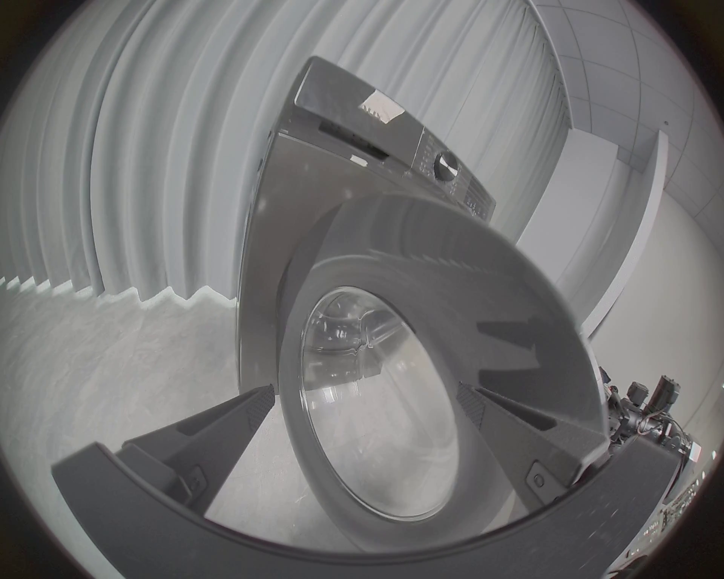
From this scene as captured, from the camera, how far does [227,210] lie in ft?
2.032

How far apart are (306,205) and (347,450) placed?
0.710 m

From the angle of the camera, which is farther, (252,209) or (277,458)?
(277,458)

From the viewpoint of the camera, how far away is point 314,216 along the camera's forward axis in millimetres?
299

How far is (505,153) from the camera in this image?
1.063 metres

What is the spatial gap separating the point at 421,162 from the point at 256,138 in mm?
568

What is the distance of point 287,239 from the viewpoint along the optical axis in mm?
301

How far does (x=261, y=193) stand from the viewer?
0.793 feet

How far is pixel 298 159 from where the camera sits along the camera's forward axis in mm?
234

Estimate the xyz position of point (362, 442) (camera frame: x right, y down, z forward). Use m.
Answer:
(0.007, 0.535, 0.574)

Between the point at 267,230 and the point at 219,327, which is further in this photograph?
the point at 219,327

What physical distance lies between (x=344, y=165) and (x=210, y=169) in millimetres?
626

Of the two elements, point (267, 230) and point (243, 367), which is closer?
point (267, 230)

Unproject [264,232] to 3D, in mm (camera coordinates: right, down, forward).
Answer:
(-148, -88, 277)

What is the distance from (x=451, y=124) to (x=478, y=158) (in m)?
0.364

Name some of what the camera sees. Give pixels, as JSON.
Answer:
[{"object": "door", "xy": [422, 249]}]

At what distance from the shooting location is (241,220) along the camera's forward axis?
645 millimetres

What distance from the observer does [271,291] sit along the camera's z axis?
0.345 metres
